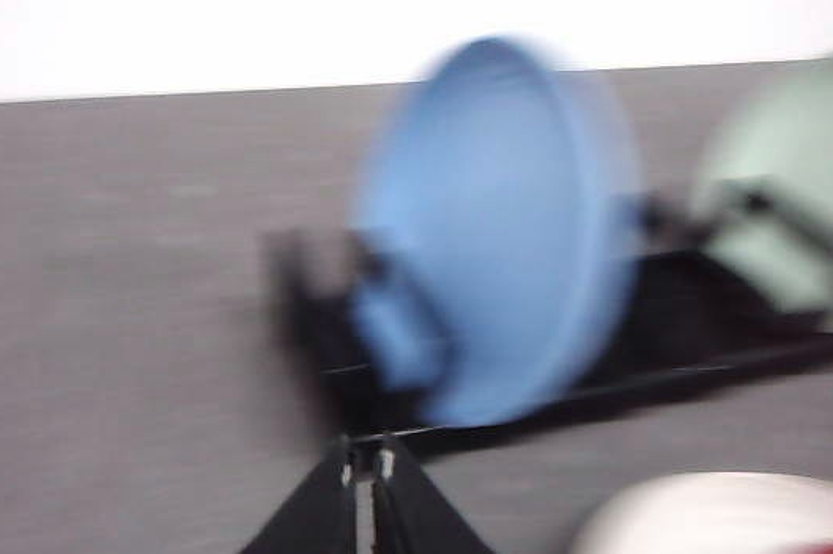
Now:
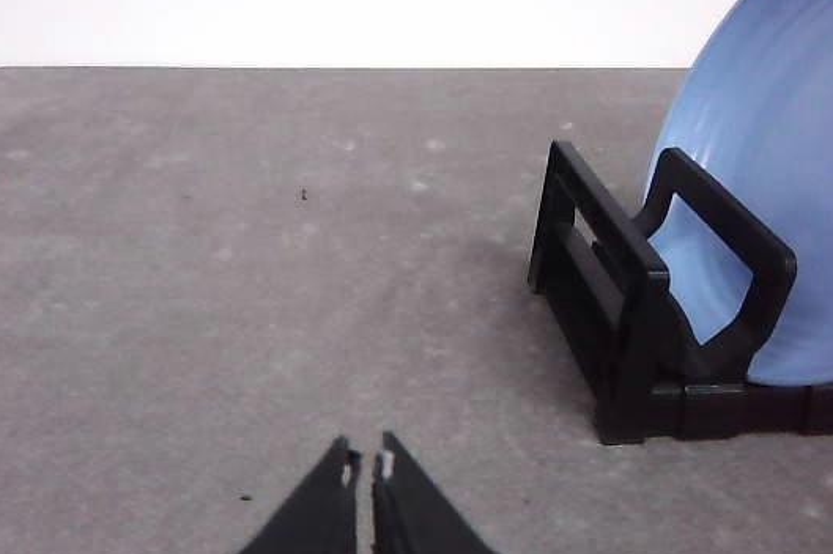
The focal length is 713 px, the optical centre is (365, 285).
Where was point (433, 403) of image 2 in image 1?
[193, 474]
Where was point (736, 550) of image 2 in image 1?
out of view
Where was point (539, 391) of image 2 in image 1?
[281, 443]
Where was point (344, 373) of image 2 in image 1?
[112, 460]
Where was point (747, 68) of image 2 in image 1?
[416, 151]
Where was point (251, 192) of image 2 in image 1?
[4, 268]
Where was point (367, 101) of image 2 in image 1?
[116, 139]
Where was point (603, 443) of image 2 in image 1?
hidden
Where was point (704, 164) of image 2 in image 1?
[395, 228]
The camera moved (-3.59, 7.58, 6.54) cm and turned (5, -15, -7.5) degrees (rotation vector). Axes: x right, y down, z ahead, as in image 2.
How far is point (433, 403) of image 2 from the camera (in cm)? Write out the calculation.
Match in image 1: (193, 474)
Lens distortion: small
With the camera's turn undone = (193, 474) rotated by (-5, 15, 7.5) degrees = (354, 523)
Shift in y = 523 − 403 = 120 px
Pixels from centre = 523 − 285 = 238 px
Depth = (focal length × move down − pixels from centre × move ahead) ÷ shift = (713 × 7.58 − 238 × 6.54) ÷ 120 = (5404.54 − 1556.52) ÷ 120 = 3848.02 ÷ 120 = 32.1 cm
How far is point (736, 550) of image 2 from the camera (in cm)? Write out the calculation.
Match in image 1: out of view, so can't triangulate
Estimated depth ≈ 25.7 cm
